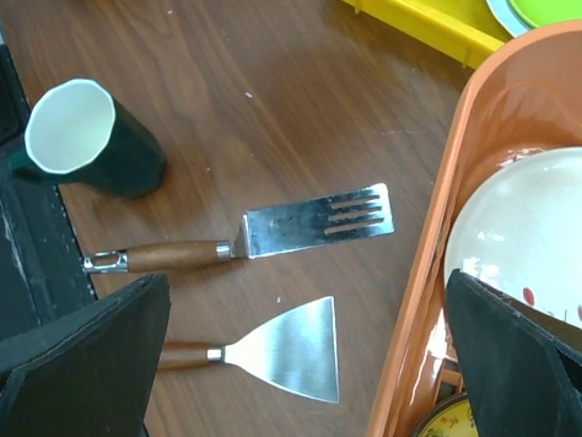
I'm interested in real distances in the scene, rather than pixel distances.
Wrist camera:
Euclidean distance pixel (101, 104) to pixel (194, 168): 4.5 inches
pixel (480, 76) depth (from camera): 10.9 inches
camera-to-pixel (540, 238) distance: 14.6 inches
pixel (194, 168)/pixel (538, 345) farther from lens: pixel (194, 168)
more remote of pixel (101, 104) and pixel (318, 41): pixel (318, 41)
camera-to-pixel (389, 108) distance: 18.3 inches
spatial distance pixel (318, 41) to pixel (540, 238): 11.5 inches
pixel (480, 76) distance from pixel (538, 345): 8.9 inches
